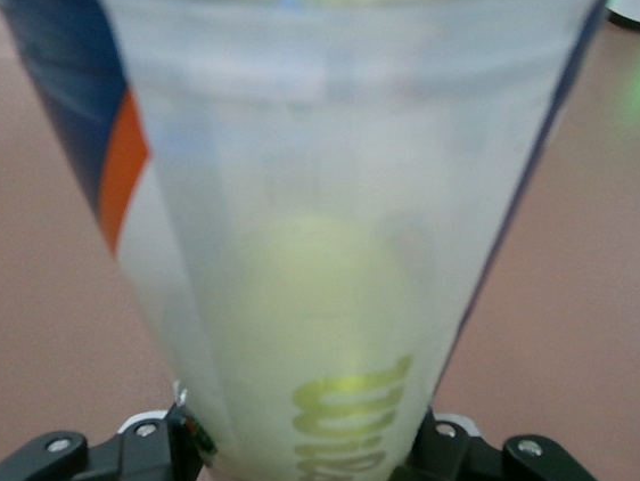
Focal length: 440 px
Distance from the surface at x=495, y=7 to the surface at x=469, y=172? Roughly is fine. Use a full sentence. Measured point to point, the surface at x=469, y=172 and the surface at x=495, y=7 are 1in apart.
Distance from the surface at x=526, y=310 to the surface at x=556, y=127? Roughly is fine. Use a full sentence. Measured point to point, the surface at x=556, y=127 and the surface at x=526, y=310 are 9in apart.
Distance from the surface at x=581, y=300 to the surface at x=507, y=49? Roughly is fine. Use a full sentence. Measured point to point, the surface at x=507, y=49 and the surface at x=581, y=300 are 10in apart.
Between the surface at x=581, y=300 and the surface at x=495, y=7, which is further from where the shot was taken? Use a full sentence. Between the surface at x=495, y=7 and the surface at x=581, y=300, the more distant from the lens is the surface at x=581, y=300.
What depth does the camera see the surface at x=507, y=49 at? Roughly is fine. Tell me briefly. From the lens, the surface at x=507, y=49 is about 3in away.
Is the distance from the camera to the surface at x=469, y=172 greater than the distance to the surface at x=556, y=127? no
